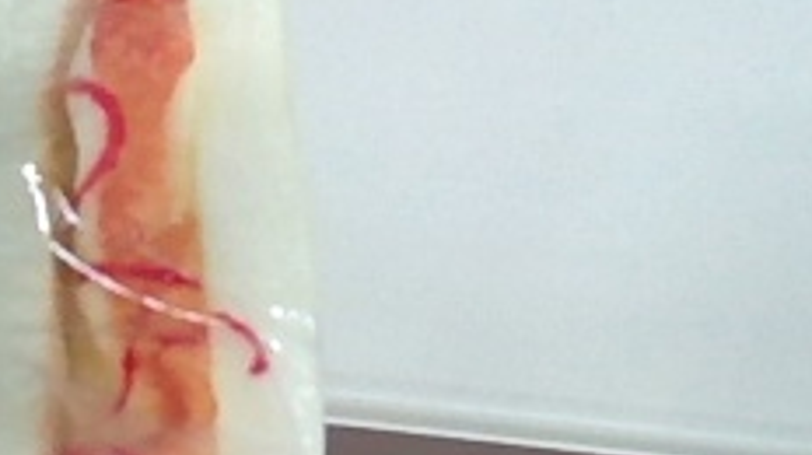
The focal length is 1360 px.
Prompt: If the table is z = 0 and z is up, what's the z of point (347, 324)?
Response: 0 millimetres

